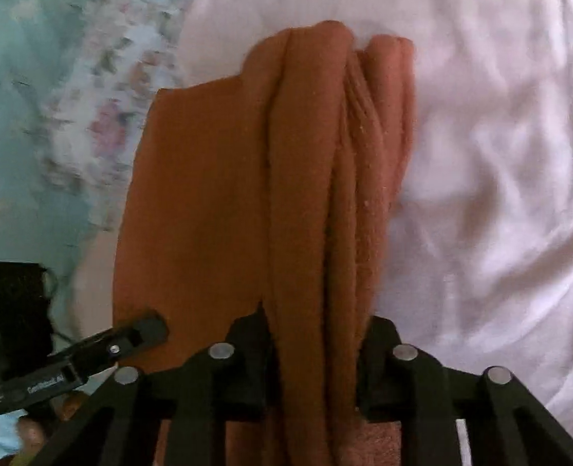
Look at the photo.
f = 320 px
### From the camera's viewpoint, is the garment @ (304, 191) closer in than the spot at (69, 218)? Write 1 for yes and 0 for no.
1

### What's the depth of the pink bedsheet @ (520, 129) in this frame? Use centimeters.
roughly 9.5 cm

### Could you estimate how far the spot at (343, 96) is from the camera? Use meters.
roughly 0.099 m

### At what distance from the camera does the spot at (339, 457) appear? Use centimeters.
roughly 7.7 cm

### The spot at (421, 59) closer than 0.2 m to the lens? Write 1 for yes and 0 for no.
1

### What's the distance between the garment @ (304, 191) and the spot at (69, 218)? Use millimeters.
roughly 676 mm

